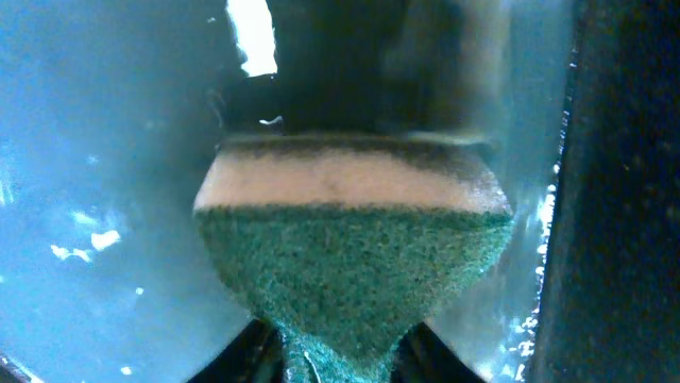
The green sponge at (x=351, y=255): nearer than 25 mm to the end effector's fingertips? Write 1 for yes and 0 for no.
0

